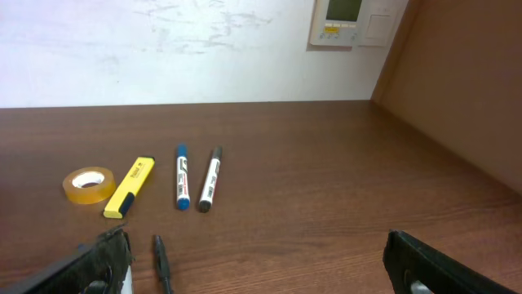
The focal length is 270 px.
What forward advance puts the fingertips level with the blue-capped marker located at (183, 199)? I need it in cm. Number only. 20.0
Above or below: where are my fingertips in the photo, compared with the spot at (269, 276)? above
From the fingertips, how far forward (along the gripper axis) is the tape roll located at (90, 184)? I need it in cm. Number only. 22.3
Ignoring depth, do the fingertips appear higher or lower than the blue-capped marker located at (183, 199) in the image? lower
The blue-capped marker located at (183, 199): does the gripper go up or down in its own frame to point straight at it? down
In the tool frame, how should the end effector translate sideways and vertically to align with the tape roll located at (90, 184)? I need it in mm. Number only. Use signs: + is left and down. 225, 120
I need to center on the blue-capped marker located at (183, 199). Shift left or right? left
